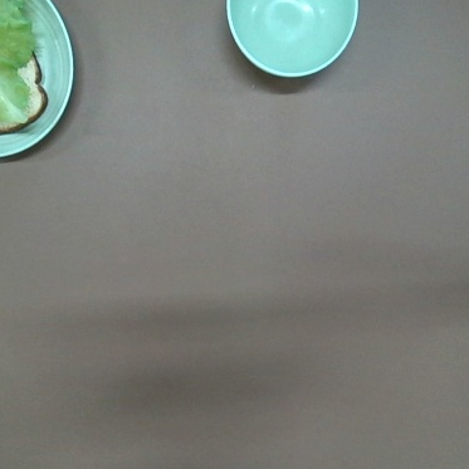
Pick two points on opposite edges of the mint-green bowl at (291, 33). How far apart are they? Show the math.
Real span: about 12.4 cm
Opposite edges: (233, 34), (352, 34)
Apparent span = 352 - 233 = 119 px
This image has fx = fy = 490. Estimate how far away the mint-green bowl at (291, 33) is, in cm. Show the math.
Distance from the camera = focal length * real span / apparent span = 490 * 12.4 / 119 = 51.1 cm
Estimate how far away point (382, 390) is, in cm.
64.3
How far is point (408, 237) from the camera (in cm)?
60.0
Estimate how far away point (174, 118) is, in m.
0.557
